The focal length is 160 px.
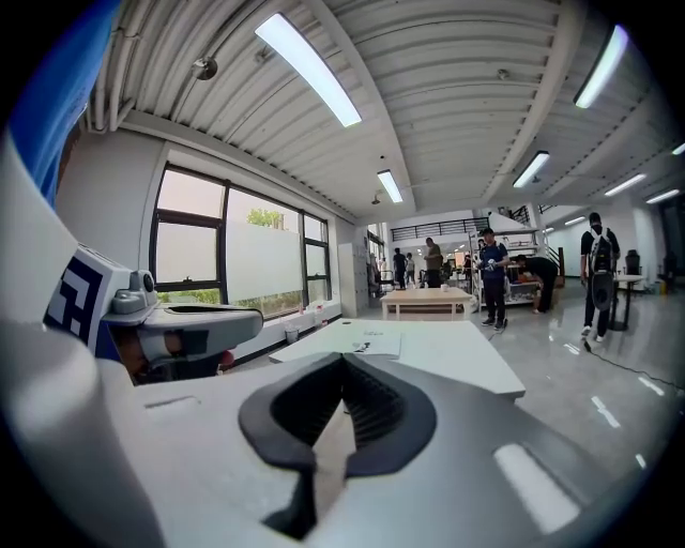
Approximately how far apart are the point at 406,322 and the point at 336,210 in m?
3.684

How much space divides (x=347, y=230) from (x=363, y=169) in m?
2.151

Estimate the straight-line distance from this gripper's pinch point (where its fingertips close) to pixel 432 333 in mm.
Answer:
753

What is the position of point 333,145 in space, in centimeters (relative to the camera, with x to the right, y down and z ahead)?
(-12.5, -185.7, 192.6)

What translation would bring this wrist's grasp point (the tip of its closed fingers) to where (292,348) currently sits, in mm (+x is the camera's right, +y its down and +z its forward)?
(-200, 249, 527)

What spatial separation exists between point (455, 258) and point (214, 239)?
20.222 feet

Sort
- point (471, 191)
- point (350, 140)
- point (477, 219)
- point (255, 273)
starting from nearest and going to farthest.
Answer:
point (350, 140), point (255, 273), point (471, 191), point (477, 219)

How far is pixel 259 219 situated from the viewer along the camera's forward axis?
2.519 meters

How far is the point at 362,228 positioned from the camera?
530.3 centimetres

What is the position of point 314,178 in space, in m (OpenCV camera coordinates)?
(-0.523, -1.830, 2.734)

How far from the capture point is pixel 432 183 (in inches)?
105.51

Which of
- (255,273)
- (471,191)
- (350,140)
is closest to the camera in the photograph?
(350,140)

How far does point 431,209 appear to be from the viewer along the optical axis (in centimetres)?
393.9

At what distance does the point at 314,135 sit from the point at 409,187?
1973 mm

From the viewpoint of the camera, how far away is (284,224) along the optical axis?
118.12 inches

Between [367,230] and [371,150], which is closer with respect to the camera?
[371,150]

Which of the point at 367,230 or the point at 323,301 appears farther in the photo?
the point at 367,230

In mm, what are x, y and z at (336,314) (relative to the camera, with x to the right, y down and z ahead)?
(-137, 922, 3895)

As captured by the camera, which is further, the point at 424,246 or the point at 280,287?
the point at 424,246

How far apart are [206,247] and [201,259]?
0.170 m

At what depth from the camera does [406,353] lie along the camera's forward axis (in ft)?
1.760

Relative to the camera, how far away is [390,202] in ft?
13.322

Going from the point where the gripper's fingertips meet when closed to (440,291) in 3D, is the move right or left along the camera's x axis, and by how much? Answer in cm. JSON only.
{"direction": "right", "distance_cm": 129.6}

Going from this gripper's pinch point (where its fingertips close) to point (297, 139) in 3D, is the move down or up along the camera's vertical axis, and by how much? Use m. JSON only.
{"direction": "up", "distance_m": 1.877}

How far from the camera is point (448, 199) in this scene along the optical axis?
360.8 centimetres

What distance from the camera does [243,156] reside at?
1.745 m

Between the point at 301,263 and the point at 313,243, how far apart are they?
618 mm
